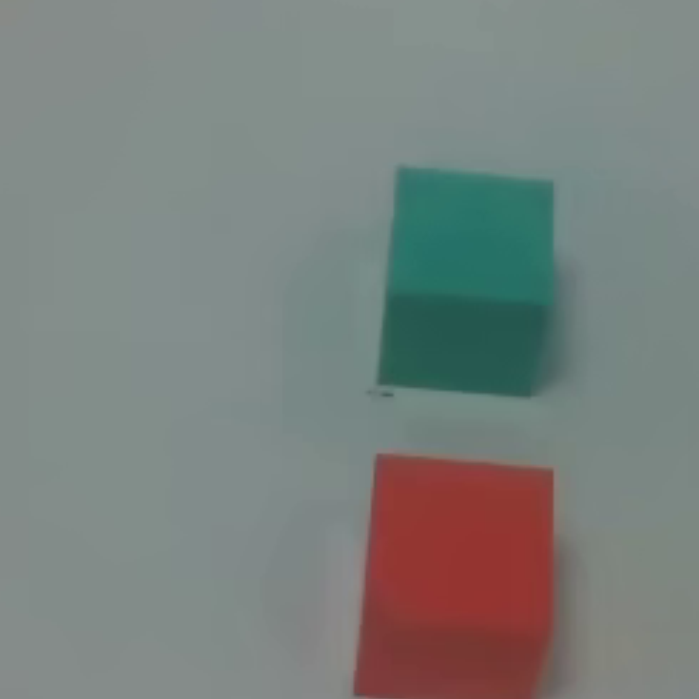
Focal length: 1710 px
**Question:** If this photo were rotated 90 degrees clockwise, would the teal cube at <466, 315> end up nearer the bottom or top?
**Answer:** bottom

**Question:** In which direction, right or left, would the teal cube at <466, 315> travel across the frame if it were taken away from the middle?
**Answer:** right

